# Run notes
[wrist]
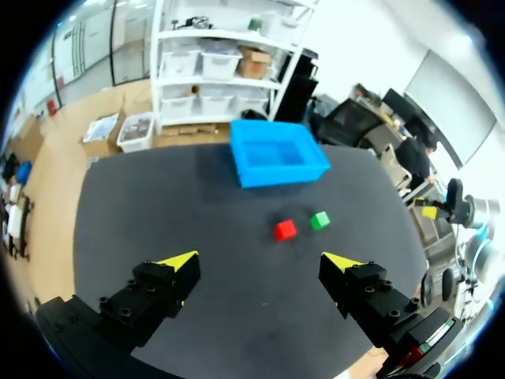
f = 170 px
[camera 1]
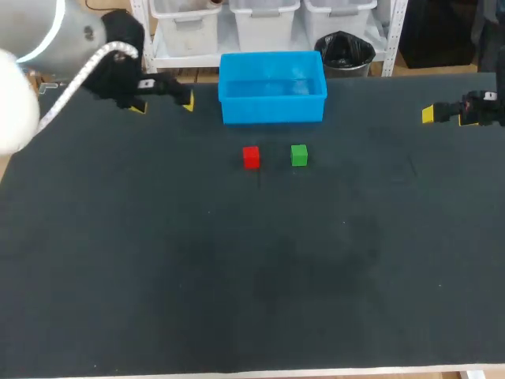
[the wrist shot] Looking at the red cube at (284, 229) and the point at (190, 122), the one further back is the point at (190, 122).
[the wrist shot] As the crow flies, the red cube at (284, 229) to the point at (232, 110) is 1440 mm.
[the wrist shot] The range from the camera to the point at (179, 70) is 905 mm.
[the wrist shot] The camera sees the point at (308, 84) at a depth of 1398 mm.
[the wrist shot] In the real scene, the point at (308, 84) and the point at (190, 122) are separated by 1229 mm, point to point.
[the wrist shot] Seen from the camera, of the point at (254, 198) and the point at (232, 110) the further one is the point at (232, 110).
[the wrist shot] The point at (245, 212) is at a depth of 342 mm.
